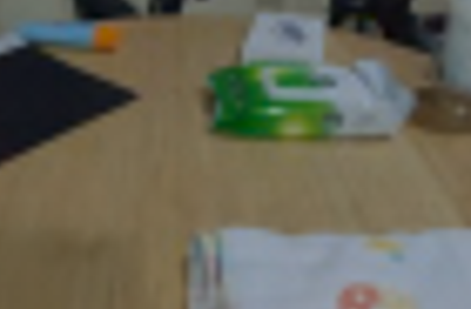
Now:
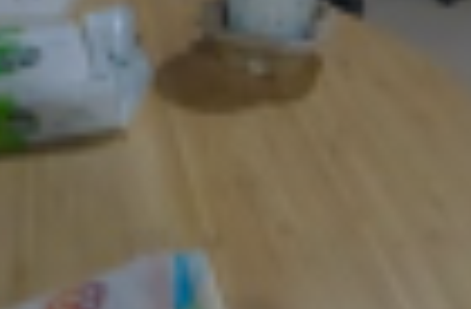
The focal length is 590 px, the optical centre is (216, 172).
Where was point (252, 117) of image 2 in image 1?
[463, 140]
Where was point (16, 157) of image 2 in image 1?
[324, 143]
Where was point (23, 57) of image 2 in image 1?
[323, 79]
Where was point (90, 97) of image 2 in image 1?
[377, 110]
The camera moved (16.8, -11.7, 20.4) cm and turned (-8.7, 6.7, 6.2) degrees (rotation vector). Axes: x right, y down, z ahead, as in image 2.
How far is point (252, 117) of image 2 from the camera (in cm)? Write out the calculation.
Same point in image 1: (463, 140)
Lens distortion: too large to triangulate
Estimated depth ≈ 43.7 cm
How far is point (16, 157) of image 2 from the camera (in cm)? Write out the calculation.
Same point in image 1: (324, 143)
Lens distortion: too large to triangulate
Estimated depth ≈ 38.8 cm
